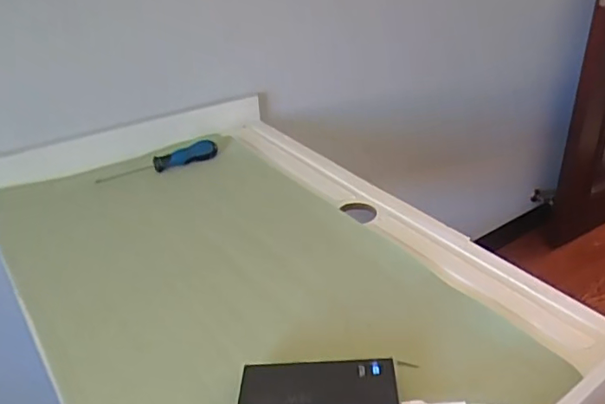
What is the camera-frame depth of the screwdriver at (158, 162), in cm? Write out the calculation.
Edges: (96, 183), (216, 143)
True size across the view ≈ 21.2 cm
Size in pixels = √((216 − 96)² + (183 − 143)²) = 126 px
Focal length ≈ 540 px
Distance from the camera = focal length × true size ÷ size in pixels = 540 × 21.2 ÷ 126 = 90.9 cm
